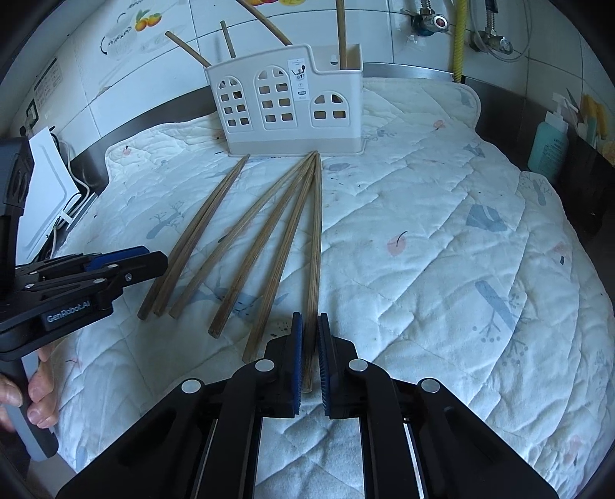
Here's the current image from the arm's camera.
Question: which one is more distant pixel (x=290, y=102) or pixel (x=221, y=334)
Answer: Pixel (x=290, y=102).

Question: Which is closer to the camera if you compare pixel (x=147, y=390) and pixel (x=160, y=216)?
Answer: Pixel (x=147, y=390).

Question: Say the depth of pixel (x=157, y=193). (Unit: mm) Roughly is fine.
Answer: Roughly 274 millimeters.

